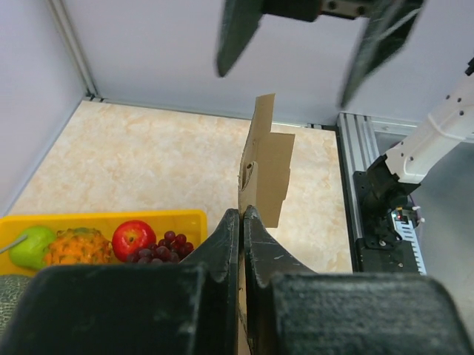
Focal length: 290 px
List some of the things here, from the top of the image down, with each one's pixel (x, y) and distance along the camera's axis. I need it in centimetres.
yellow bin: [192, 223]; 56.0 cm
red apple: [131, 235]; 50.2 cm
orange spiky fruit: [81, 245]; 45.6 cm
green pear: [29, 253]; 48.1 cm

